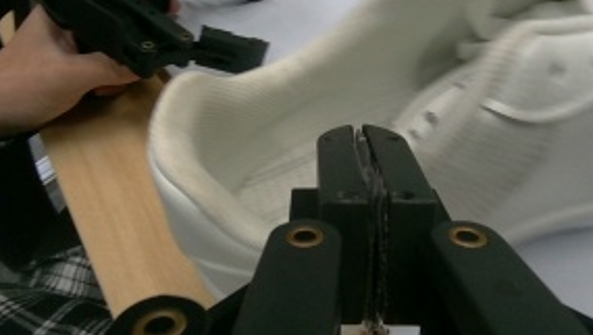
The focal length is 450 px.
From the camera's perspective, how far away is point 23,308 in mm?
282

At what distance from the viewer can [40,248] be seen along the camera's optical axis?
378mm

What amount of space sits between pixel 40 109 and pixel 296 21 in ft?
0.56

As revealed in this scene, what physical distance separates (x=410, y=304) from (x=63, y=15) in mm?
242

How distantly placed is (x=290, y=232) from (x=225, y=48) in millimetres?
196

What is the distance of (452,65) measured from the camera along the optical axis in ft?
0.56

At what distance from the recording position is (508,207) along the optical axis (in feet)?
0.46

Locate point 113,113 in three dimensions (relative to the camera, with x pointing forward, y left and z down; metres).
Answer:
(0.317, 0.126, -0.038)

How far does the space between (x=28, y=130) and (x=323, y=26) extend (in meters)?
0.20

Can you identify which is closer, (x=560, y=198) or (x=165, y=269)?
(x=560, y=198)

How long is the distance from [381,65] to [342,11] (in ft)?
0.45

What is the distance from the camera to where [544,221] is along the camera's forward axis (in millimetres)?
150

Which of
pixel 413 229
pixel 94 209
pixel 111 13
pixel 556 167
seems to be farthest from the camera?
pixel 94 209

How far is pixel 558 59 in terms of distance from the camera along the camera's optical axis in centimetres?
12.7

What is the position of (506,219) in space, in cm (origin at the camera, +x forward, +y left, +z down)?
(14.4, -6.8, 1.7)

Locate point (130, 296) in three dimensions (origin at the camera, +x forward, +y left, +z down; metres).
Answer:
(0.231, 0.081, 0.063)

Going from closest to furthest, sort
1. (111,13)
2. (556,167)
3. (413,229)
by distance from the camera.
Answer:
(413,229)
(556,167)
(111,13)

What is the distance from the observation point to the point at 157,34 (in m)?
0.24

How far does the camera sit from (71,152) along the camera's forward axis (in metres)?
0.30

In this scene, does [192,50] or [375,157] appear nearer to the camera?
[375,157]

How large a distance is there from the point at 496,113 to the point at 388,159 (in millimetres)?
46

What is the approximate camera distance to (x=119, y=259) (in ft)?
0.81

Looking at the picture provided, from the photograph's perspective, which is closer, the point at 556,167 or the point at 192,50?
the point at 556,167
